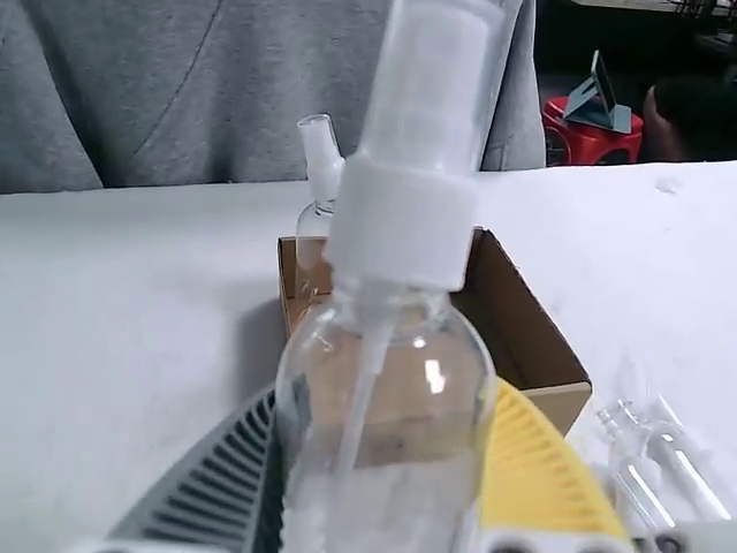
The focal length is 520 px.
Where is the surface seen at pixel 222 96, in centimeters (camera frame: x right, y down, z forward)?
(-12.9, -16.0, 45.8)

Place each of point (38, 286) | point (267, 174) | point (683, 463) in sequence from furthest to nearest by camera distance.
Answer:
1. point (267, 174)
2. point (38, 286)
3. point (683, 463)

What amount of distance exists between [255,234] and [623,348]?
29.8cm

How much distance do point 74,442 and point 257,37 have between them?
13.05 inches

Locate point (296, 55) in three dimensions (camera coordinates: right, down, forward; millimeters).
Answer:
(-64, -193, 452)

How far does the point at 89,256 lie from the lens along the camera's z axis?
41.3 cm

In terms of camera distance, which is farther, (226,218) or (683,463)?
(226,218)

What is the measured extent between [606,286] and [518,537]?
35.2cm

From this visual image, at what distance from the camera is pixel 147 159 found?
19.02 inches

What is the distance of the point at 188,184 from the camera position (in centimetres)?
50.8

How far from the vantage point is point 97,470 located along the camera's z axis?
0.274 meters

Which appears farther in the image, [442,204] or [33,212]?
[33,212]

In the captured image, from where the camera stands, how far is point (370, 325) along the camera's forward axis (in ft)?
0.380

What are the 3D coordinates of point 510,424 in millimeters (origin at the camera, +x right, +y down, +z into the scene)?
(34, 36, 128)

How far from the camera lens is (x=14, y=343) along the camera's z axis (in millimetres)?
339

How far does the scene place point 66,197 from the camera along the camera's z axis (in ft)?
1.567

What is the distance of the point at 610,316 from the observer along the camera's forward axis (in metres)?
0.381

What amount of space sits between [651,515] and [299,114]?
1.344 ft

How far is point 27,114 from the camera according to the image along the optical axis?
0.432 m

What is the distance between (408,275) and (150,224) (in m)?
0.398

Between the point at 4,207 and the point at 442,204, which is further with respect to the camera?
the point at 4,207

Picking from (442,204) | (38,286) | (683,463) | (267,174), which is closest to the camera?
(442,204)

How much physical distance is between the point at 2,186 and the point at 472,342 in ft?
1.641
